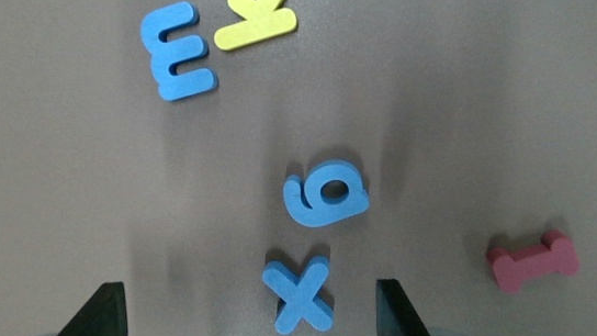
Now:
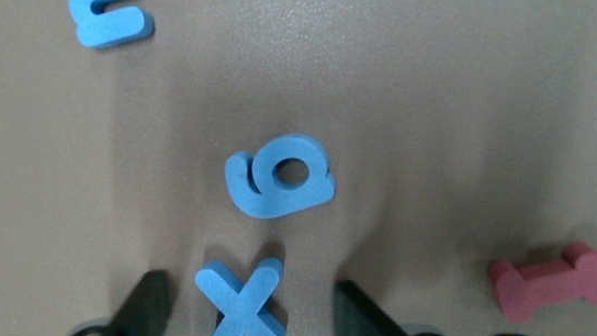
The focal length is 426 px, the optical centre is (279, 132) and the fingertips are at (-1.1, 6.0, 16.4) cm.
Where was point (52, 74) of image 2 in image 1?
[136, 122]
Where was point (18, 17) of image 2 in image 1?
[106, 77]
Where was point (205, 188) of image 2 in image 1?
[266, 205]
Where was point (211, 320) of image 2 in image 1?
[274, 306]
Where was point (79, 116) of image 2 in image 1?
[160, 155]
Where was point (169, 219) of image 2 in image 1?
[236, 230]
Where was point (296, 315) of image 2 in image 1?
[341, 299]
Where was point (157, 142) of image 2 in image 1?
[225, 171]
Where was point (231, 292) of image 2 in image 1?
[291, 284]
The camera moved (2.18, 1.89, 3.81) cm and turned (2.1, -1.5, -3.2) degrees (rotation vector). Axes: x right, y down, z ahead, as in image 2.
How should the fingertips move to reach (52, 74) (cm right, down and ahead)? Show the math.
Same point in image 1: (136, 122)
Lens distortion: small
With the camera's turn undone = (136, 122) rotated by (-2.1, 1.5, 3.2) degrees = (149, 130)
Shift in x = 149 - 52 = 97 px
Pixels from centre = 149 - 279 = -130 px
Depth = (focal length × move right - pixels from centre × move ahead) / shift = (426 × 2.18 - (-130) × 3.81) / 97 = (928.68 - (-495.3)) / 97 = 1423.98 / 97 = 14.7 cm
Right of the camera = (x - centre x) × depth / focal length = (52 - 279) × 14.7 / 426 = -7.8 cm
Down from the camera = (y - centre y) × depth / focal length = (74 - 132) × 14.7 / 426 = -2.0 cm
From the fingertips = (right, down, depth) - fingertips = (-7.8, -2.0, 14.7) - (-1.1, 6.0, 16.4) = (-6.7, -8.0, -1.7) cm
Between the fingers? no
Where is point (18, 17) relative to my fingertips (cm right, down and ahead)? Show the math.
Same point in image 1: (106, 77)
Lens distortion: small
With the camera's turn undone = (106, 77) rotated by (-2.1, 1.5, 3.2) degrees = (122, 84)
Shift in x = 122 - 18 = 104 px
Pixels from centre = 122 - 279 = -157 px
Depth = (focal length × move right - pixels from centre × move ahead) / shift = (426 × 2.18 - (-157) × 3.81) / 104 = (928.68 - (-598.17)) / 104 = 1526.85 / 104 = 14.7 cm
Right of the camera = (x - centre x) × depth / focal length = (18 - 279) × 14.7 / 426 = -9.0 cm
Down from the camera = (y - centre y) × depth / focal length = (17 - 132) × 14.7 / 426 = -4.0 cm
From the fingertips = (right, down, depth) - fingertips = (-9.0, -4.0, 14.7) - (-1.1, 6.0, 16.4) = (-7.9, -10.0, -1.7) cm
Between the fingers? no
